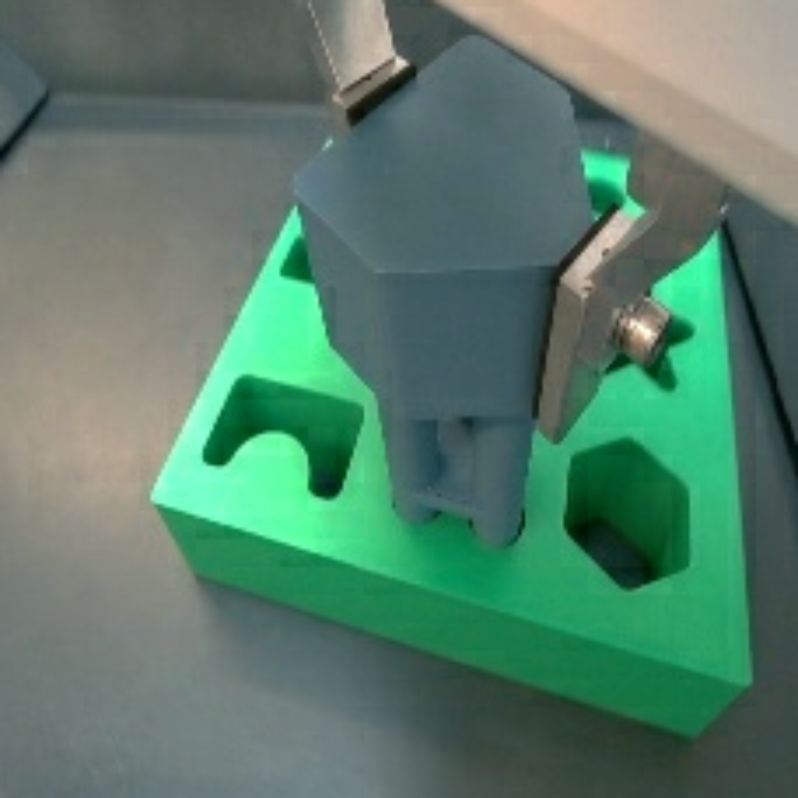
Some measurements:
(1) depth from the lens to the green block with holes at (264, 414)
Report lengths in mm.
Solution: 249 millimetres.
